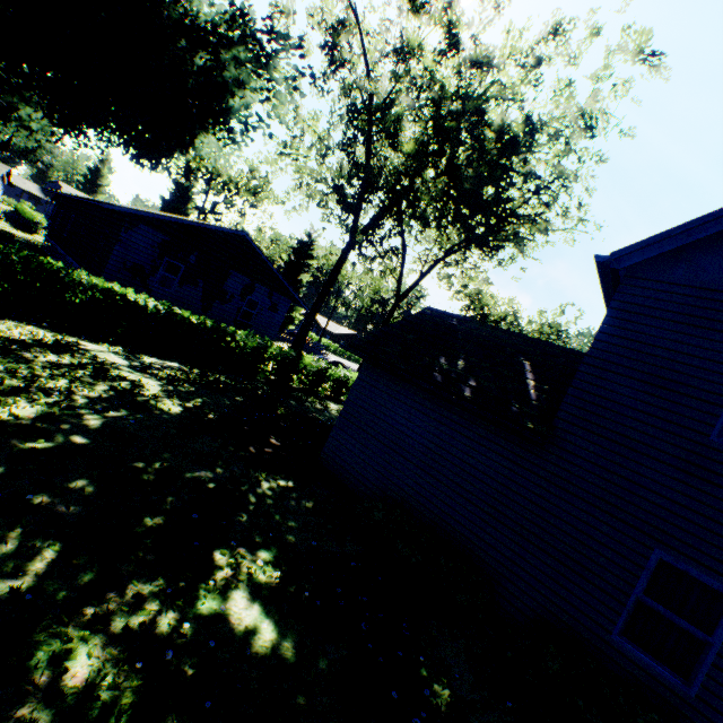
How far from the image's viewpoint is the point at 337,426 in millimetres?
10266

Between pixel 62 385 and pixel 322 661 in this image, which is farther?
pixel 62 385

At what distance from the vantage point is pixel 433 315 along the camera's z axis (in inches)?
469

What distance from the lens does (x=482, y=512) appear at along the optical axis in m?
7.38

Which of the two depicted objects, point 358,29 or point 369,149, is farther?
point 369,149

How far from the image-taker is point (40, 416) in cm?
627

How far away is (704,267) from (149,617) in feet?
31.2

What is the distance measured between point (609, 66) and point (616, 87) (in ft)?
4.44

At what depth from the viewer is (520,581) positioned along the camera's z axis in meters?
6.69

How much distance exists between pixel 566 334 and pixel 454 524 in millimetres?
65620

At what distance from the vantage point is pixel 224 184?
42.2 meters

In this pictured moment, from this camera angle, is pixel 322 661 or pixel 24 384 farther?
pixel 24 384

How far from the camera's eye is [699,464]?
5.66 metres

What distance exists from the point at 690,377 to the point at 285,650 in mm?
7243

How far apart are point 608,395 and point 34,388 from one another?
436 inches

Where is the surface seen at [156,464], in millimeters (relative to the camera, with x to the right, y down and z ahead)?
(-3716, 1873, 6551)

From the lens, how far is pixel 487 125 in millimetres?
20531

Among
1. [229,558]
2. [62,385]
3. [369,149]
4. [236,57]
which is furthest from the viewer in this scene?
[369,149]

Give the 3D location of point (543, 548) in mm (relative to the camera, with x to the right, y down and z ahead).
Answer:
(3332, 3414, 6602)

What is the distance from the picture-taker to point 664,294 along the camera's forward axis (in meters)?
6.48

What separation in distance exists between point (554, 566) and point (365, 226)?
23944 millimetres

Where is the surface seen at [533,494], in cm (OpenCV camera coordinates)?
(330, 254, 692)

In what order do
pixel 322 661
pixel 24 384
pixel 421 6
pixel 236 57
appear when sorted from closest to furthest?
pixel 322 661 < pixel 24 384 < pixel 236 57 < pixel 421 6
